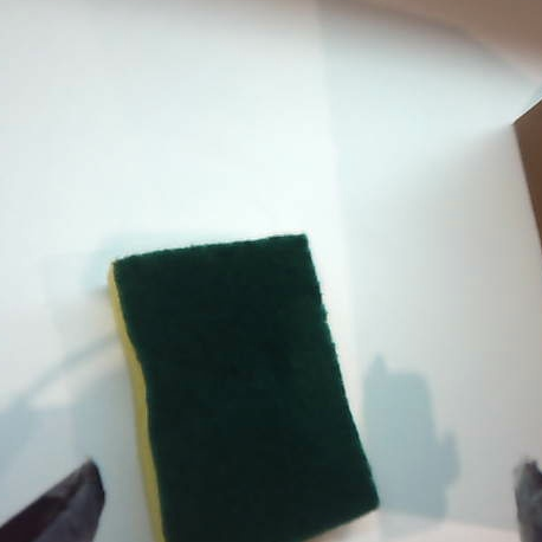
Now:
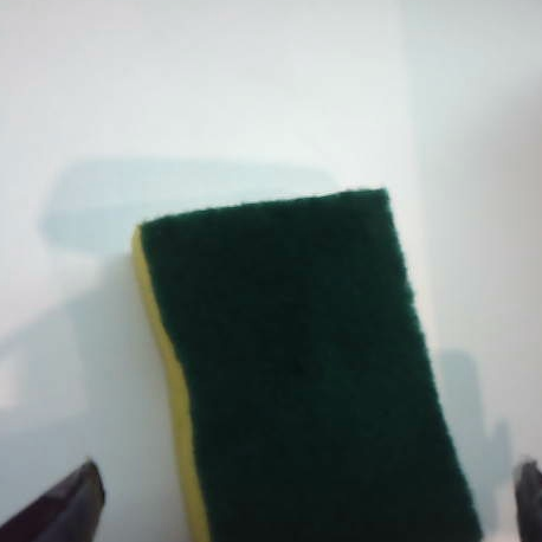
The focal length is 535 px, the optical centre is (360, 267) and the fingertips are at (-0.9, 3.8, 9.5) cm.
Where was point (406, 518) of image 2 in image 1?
[316, 487]
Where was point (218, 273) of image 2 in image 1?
[172, 298]
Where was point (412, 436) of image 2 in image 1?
[323, 422]
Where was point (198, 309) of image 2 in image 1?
[156, 324]
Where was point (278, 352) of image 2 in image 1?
[218, 357]
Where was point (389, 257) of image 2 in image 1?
[308, 285]
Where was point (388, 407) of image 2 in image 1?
[304, 400]
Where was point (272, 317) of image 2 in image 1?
[214, 331]
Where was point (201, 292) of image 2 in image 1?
[159, 312]
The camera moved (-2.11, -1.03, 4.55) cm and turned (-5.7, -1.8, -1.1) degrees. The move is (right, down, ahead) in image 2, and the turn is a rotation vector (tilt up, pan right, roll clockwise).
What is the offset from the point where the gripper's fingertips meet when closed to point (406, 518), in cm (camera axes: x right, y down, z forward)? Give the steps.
Match in image 1: (316, 487)
Lens distortion: small
Corrected for the turn = (316, 487) rotated by (5.7, 1.8, 1.1) degrees = (331, 426)
Disparity in y = 426 - 518 = -92 px
Pixels from centre = 426 - 267 = 159 px
Depth = (focal length * move down - pixels from centre * move ahead) / disparity = (535 * (-1.03) - 159 * 4.55) / (-92) = (-551.05 - 723.45) / (-92) = -1274.5 / (-92) = 13.9 cm
Right of the camera = (x - centre x) * depth / focal length = (406 - 360) * 13.9 / 535 = 1.2 cm
Down from the camera = (y - centre y) * depth / focal length = (518 - 267) * 13.9 / 535 = 6.5 cm
Offset = (right, down, depth) - fingertips = (1.2, 6.5, 13.9) - (-0.9, 3.8, 9.5) = (2.1, 2.7, 4.4) cm
Would the fingertips close on that exact spot? no
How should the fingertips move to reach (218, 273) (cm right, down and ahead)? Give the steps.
Match in image 1: (172, 298)
Lens distortion: small
Corrected for the turn = (172, 298) rotated by (5.7, 1.8, 1.1) degrees = (191, 241)
Disparity in y = 241 - 273 = -32 px
Pixels from centre = 241 - 267 = -26 px
Depth = (focal length * move down - pixels from centre * move ahead) / disparity = (535 * (-1.03) - (-26) * 4.55) / (-32) = (-551.05 - (-118.3)) / (-32) = -432.75 / (-32) = 13.5 cm
Right of the camera = (x - centre x) * depth / focal length = (218 - 360) * 13.5 / 535 = -3.6 cm
Down from the camera = (y - centre y) * depth / focal length = (273 - 267) * 13.5 / 535 = 0.2 cm
Offset = (right, down, depth) - fingertips = (-3.6, 0.2, 13.5) - (-0.9, 3.8, 9.5) = (-2.7, -3.6, 4.0) cm
Would the fingertips close on that exact spot? no
